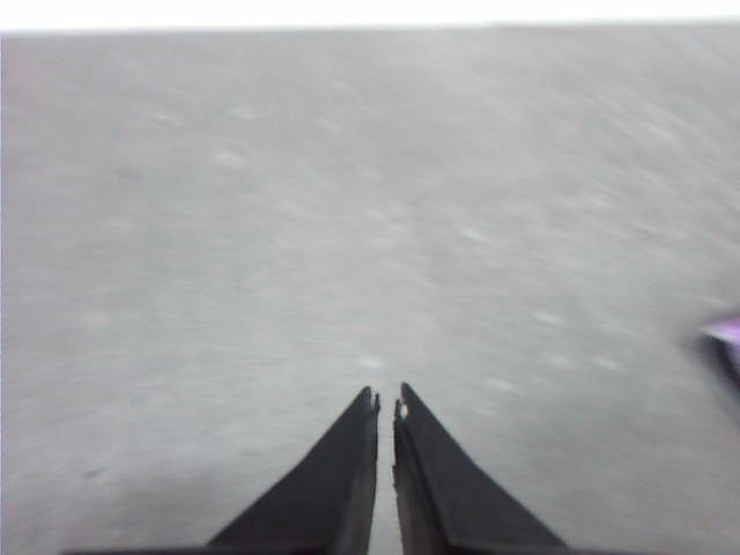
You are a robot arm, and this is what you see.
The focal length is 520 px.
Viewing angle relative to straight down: 44°
